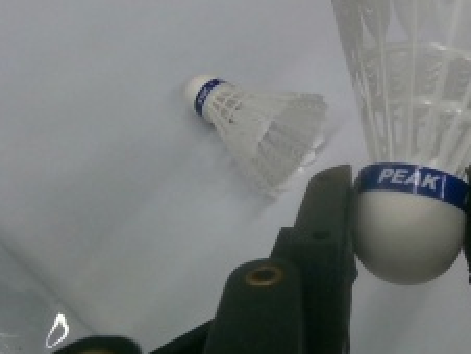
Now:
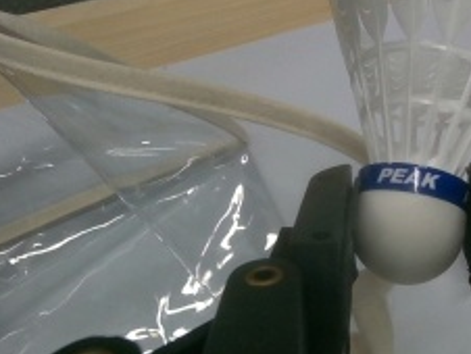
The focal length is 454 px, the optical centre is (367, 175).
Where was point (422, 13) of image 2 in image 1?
moved
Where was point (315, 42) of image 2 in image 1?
out of view
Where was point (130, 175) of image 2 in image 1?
out of view
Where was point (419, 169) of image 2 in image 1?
moved
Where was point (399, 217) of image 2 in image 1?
moved
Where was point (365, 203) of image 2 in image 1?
on the gripper
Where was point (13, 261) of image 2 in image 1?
out of view
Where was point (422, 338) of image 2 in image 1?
[207, 283]
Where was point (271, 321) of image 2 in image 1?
on the gripper
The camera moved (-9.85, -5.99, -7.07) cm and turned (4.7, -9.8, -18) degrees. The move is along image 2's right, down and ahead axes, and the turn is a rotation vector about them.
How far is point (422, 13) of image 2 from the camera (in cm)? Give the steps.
Match in image 1: it moved, so can't triangulate
Estimated depth ≈ 8.7 cm
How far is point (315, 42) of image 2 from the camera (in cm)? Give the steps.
Match in image 1: out of view, so can't triangulate
Estimated depth ≈ 39.7 cm
